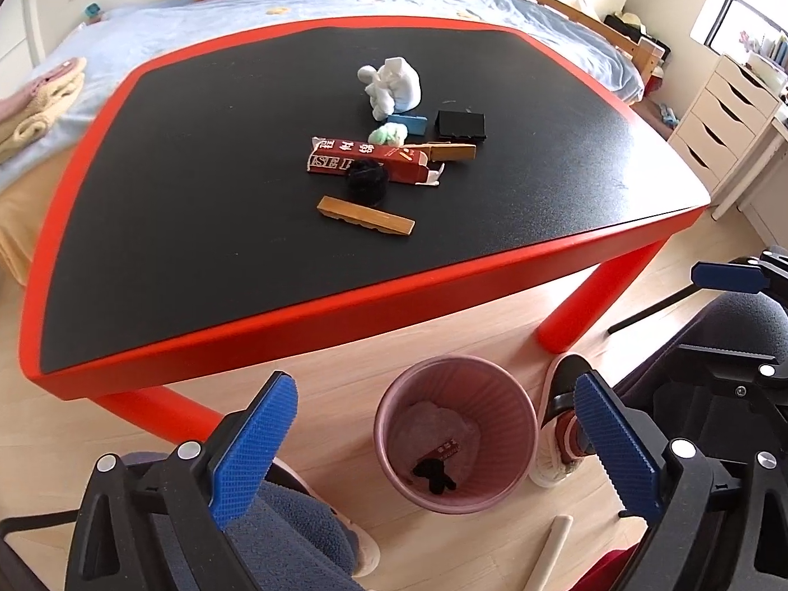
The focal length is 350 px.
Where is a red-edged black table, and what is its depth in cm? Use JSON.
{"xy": [263, 317], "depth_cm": 15.9}
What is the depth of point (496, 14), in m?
0.852
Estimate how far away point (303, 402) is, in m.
0.560
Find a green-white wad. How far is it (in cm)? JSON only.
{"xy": [389, 133], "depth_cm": 22.8}
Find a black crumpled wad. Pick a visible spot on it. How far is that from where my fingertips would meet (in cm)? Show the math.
Where the fingertips would meet: pixel (435, 372), depth ~ 13.1 cm
Black crumpled wad: pixel (366, 181), depth ~ 20.0 cm
Ahead = object depth - fingertip depth = 20.0 - 13.1 = 6.9 cm
Right of the fingertips ~ -4.2 cm
Down from the fingertips ~ -9.7 cm
Straight-line distance = sqrt(ahead**2 + right**2 + down**2) = sqrt(6.9**2 + (-4.2)**2 + (-9.7)**2) = 12.6 cm
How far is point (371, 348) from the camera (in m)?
0.640
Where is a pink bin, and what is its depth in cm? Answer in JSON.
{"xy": [457, 433], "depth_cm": 56.1}
